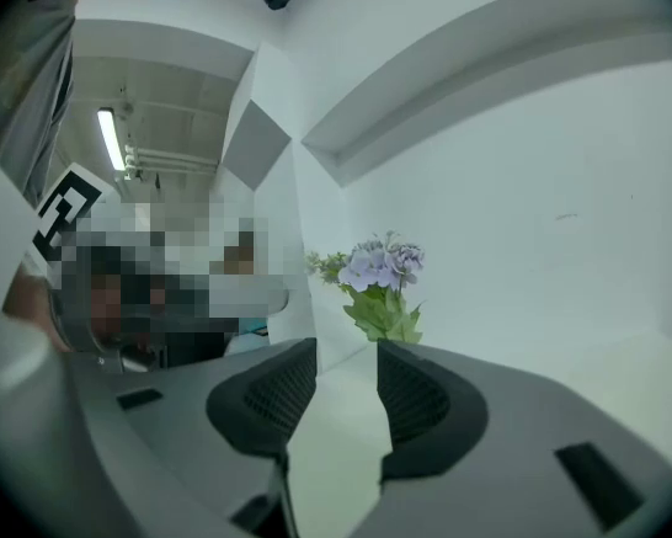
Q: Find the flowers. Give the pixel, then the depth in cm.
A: column 378, row 276, 18.7 centimetres
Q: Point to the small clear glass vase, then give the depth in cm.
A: I can't answer that: there isn't a small clear glass vase in the photo.
